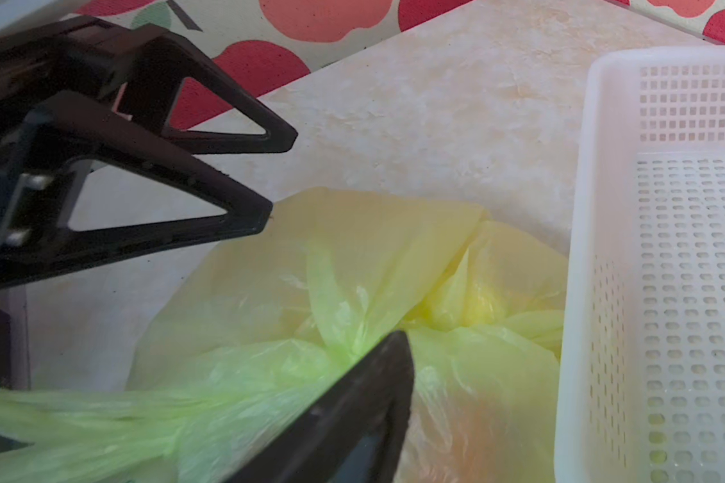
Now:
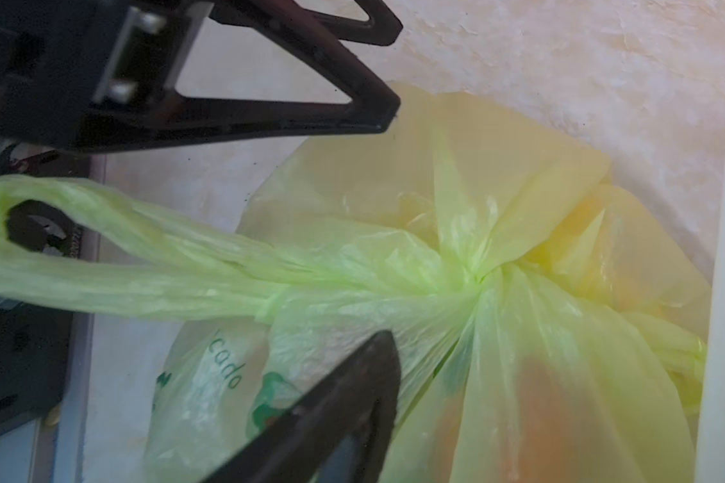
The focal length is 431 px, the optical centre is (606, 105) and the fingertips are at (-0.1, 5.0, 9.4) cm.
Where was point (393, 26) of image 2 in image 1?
[289, 134]
